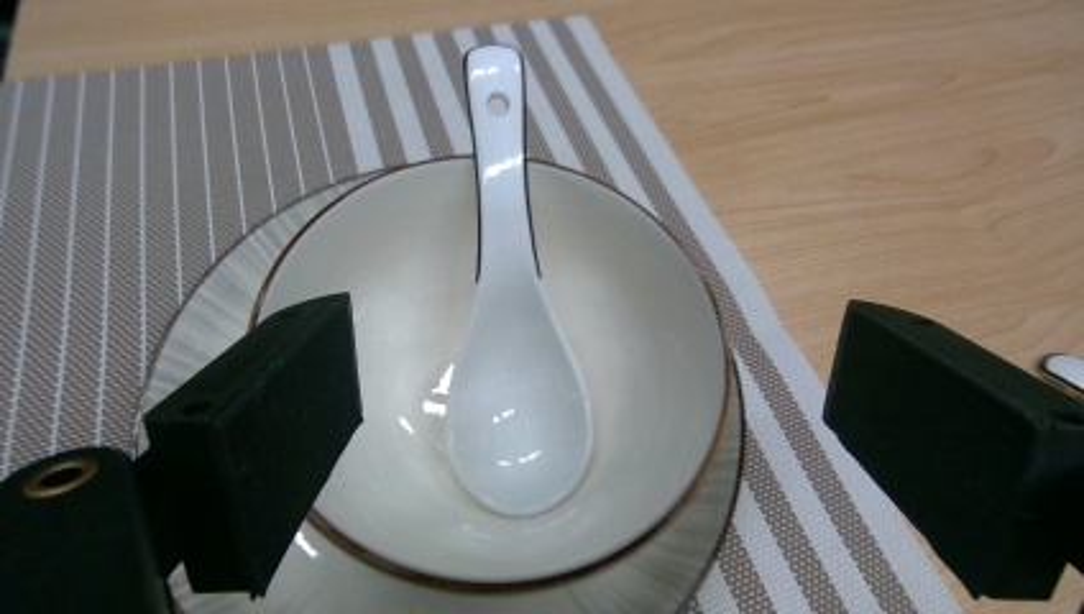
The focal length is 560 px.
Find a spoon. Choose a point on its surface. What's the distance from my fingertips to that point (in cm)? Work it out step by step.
Where the fingertips would meet: pixel (589, 344), depth ≈ 11.4 cm
Spoon: pixel (517, 400), depth ≈ 16.9 cm
Ahead = object depth - fingertip depth = 16.9 - 11.4 = 5.5 cm
Right of the fingertips ≈ -1.7 cm
Down from the fingertips ≈ 2.1 cm
Total distance = √(ahead² + right² + down²) = √(5.5² + (-1.7)² + 2.1²) = 6.1 cm
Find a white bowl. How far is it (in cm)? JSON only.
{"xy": [384, 249], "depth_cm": 16.6}
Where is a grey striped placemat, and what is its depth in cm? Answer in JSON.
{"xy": [159, 157], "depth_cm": 24.6}
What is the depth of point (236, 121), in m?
0.261
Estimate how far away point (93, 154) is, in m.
0.244
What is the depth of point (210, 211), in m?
0.233
